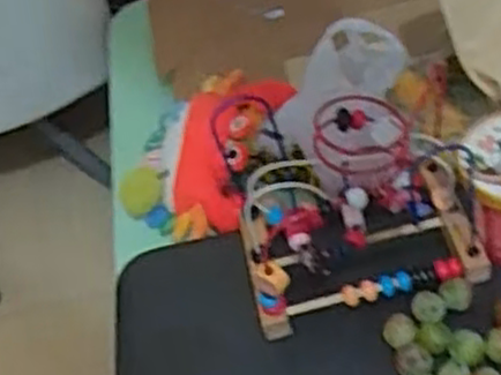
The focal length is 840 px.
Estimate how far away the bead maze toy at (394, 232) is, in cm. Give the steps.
Opposite edges: (249, 278), (472, 216)
Actual size ≈ 21.4 cm
Size in pixels = √((472 - 249)² + (278 - 216)²) = 231 px
Depth = focal length · actual size / size in pixels = 840 · 21.4 / 231 = 77.8 cm
